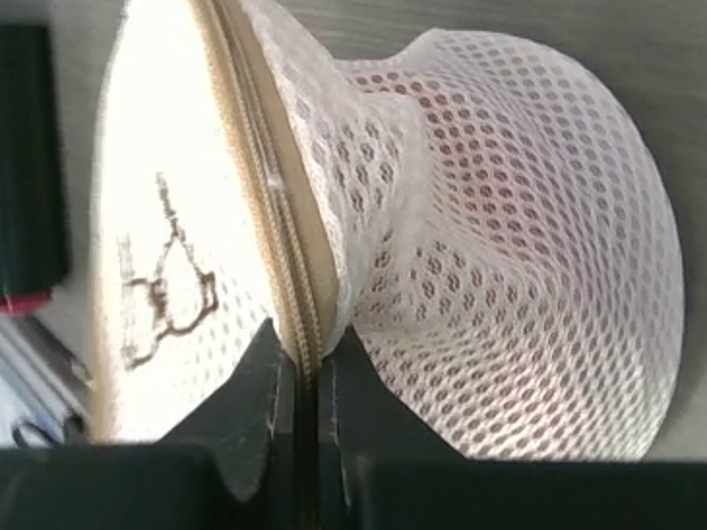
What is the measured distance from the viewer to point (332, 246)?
11.5cm

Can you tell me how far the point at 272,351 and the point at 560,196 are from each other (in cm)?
9.8

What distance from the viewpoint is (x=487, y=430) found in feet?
0.566

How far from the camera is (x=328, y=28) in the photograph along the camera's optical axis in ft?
0.990

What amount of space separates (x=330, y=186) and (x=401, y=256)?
35mm

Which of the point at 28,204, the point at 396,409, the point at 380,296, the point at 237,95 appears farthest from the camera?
the point at 28,204

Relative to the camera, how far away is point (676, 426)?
0.740 feet

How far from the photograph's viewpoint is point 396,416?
0.091 meters

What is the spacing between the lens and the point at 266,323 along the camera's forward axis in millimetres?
130

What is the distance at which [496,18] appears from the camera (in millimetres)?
243

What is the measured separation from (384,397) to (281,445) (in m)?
0.020

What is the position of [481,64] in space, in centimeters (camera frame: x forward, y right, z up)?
(20.1, 3.4, 5.3)

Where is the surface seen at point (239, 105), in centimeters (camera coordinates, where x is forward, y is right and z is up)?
(11.7, -1.8, 2.5)

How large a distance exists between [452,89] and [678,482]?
0.156m

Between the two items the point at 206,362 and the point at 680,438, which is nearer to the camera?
the point at 206,362

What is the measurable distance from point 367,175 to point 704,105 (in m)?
0.120

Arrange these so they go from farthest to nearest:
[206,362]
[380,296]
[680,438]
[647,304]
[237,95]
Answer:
[680,438] > [647,304] > [206,362] > [380,296] > [237,95]

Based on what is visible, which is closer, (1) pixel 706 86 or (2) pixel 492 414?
(2) pixel 492 414

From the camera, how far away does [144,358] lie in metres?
0.195

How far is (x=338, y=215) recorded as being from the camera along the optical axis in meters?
0.117

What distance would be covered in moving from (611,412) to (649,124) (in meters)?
0.081

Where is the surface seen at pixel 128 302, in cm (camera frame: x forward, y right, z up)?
(20.1, -6.0, -1.0)

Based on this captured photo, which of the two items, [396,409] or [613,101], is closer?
[396,409]
